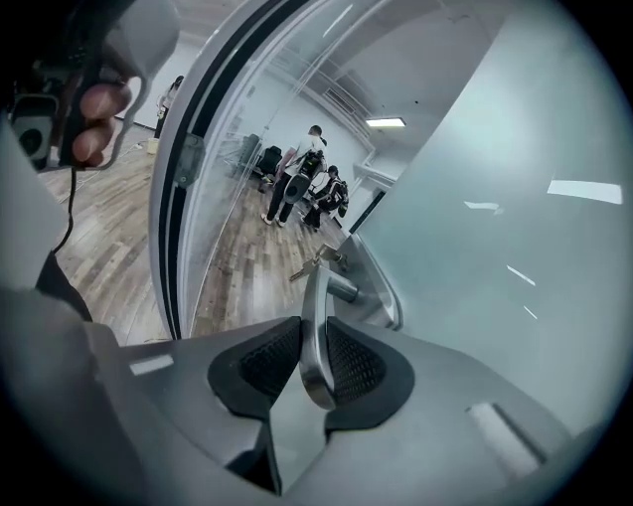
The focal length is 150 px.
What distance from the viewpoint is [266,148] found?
127.32 inches

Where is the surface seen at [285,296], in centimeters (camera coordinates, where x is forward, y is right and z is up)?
(120.5, -25.5, -36.3)

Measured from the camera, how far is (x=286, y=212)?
212.6cm

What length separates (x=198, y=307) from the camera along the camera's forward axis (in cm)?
67.3

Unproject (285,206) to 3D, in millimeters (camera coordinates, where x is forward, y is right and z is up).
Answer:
(2088, -448, 676)

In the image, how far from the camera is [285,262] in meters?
1.57

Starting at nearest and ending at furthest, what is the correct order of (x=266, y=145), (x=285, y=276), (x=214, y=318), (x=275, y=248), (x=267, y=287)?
(x=214, y=318), (x=267, y=287), (x=285, y=276), (x=275, y=248), (x=266, y=145)

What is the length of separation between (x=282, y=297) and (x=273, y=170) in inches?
138.32

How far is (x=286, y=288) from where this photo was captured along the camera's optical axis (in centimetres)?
128.8

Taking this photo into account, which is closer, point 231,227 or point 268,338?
point 268,338

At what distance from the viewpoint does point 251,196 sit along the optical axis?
95.83 inches

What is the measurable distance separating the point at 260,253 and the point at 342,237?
2.83m

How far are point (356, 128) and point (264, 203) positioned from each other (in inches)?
126.09

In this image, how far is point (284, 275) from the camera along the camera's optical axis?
1403 millimetres

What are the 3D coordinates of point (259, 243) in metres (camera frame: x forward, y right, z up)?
(1.546, -0.607, 0.105)

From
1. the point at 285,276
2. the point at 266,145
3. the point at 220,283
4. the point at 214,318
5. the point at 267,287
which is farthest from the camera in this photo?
the point at 266,145

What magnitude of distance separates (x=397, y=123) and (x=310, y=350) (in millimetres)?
3232

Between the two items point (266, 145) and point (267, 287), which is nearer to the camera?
point (267, 287)

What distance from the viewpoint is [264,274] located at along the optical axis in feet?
4.06

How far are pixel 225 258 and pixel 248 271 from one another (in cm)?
21.5

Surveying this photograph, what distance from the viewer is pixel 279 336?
3.11 inches

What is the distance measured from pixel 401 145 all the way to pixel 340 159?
67.65 inches
